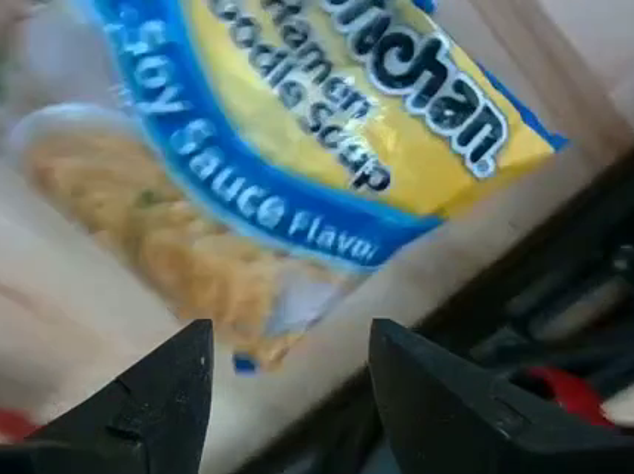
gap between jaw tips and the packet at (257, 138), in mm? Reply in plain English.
Right now, the packet at (257, 138) is 48 mm from the gripper tips.
